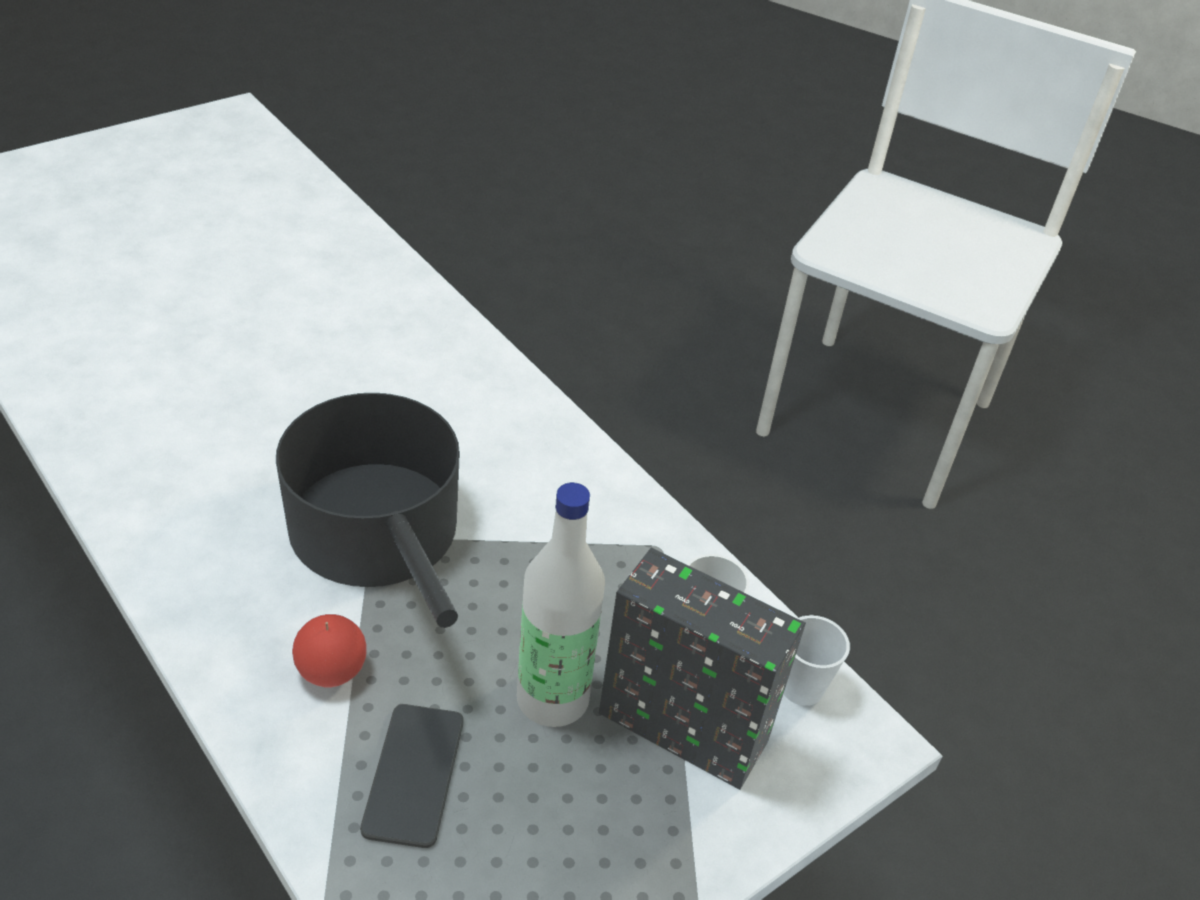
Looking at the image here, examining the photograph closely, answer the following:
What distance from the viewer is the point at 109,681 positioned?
6.800 ft

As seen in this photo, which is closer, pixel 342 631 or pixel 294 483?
pixel 342 631

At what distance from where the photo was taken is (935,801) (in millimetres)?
2040

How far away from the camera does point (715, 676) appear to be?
3.730 ft

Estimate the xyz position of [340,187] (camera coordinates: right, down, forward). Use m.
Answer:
(-0.410, -0.414, 1.948)

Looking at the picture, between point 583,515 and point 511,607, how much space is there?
318 millimetres

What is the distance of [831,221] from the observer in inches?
96.33

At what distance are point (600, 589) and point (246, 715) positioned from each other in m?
0.39

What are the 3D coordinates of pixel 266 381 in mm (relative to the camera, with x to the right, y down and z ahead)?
(-433, -89, 1603)

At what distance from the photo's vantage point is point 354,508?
4.751 feet

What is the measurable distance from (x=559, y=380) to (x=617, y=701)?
1.55m

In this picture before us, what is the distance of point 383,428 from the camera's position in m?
1.47

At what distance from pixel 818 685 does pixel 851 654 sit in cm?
101.2

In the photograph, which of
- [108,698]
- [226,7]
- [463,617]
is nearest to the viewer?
[463,617]

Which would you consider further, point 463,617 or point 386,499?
point 386,499

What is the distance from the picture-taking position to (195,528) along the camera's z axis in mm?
1411

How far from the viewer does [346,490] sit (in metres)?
1.47
